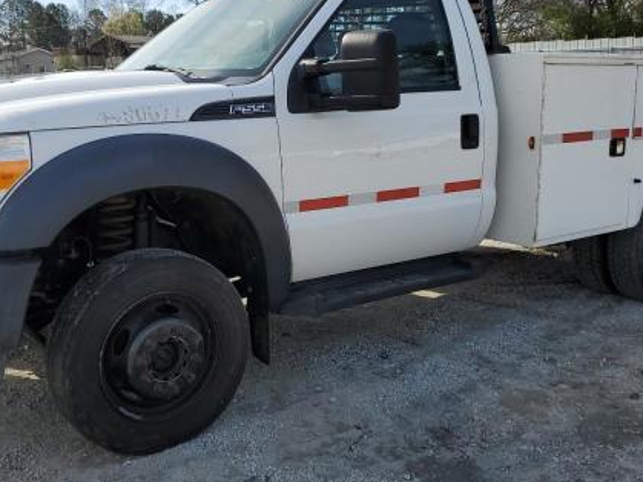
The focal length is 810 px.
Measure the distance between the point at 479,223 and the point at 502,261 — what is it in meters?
2.41

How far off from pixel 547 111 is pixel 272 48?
1696mm

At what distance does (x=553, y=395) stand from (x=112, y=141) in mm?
2543

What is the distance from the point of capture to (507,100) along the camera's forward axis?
15.5 feet

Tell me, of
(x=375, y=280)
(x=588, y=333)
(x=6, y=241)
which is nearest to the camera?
(x=6, y=241)

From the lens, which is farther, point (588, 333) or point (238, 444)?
point (588, 333)

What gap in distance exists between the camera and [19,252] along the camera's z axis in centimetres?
308

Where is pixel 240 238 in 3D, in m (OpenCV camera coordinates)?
(-0.39, -0.01, 3.87)

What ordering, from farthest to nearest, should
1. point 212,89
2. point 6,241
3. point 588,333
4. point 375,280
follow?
1. point 588,333
2. point 375,280
3. point 212,89
4. point 6,241

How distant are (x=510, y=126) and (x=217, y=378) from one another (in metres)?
2.29

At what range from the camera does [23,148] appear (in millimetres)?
3067

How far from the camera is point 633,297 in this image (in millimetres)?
5792

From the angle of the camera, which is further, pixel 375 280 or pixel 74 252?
pixel 375 280

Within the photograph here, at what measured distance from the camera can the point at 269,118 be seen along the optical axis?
146 inches

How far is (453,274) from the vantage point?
463cm

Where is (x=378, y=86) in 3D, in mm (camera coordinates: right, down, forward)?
(244, -664, 3514)

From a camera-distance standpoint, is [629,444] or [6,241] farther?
[629,444]

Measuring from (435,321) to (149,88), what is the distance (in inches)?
105

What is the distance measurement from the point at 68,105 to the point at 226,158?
27.6 inches

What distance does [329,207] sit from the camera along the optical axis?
400cm

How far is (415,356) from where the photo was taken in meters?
4.74

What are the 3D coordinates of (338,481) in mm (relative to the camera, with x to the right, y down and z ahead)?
(69, 989, 3320)

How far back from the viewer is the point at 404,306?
5.75m
